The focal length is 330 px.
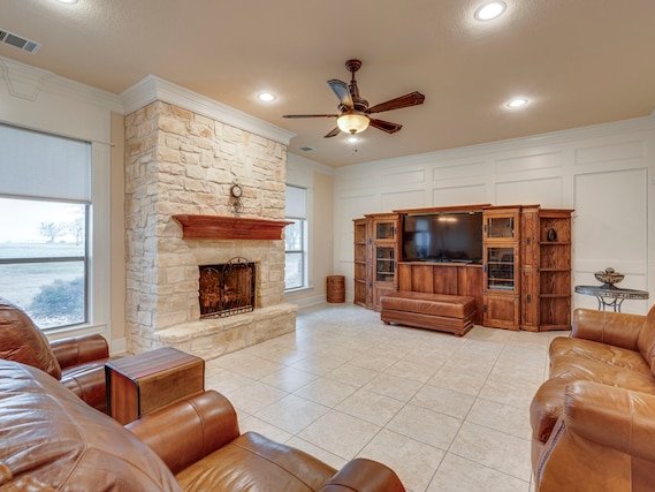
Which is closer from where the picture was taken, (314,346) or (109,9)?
(109,9)

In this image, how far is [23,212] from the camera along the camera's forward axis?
3.29 m

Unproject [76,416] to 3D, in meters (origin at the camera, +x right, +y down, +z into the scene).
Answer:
(-0.45, 0.31, 0.59)

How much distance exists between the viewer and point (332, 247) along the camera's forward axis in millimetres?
7438

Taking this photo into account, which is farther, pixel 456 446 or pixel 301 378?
pixel 301 378

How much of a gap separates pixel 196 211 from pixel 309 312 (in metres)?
3.07

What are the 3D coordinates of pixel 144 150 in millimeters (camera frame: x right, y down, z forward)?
(-2078, -1086, 3706)

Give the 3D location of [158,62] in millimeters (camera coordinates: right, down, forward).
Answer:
(-1628, -1763, 3142)

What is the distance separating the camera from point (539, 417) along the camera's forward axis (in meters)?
1.69

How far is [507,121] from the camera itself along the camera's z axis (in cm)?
459

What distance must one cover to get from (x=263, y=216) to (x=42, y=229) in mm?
2467

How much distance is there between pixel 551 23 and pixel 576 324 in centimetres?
248

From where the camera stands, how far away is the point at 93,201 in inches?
145

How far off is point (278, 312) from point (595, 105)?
15.9ft

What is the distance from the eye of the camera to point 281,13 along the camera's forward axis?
247 cm

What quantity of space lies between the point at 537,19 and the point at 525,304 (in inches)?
151

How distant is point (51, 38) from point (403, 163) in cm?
537

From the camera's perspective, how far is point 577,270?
496 centimetres

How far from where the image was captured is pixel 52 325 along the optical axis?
3470 millimetres

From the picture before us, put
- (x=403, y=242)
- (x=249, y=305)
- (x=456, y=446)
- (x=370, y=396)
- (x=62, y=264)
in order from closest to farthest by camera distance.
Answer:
(x=456, y=446), (x=370, y=396), (x=62, y=264), (x=249, y=305), (x=403, y=242)

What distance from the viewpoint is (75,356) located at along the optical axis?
2325 millimetres

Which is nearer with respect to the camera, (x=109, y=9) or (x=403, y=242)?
(x=109, y=9)

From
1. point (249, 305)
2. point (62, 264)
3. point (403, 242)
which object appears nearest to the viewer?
point (62, 264)
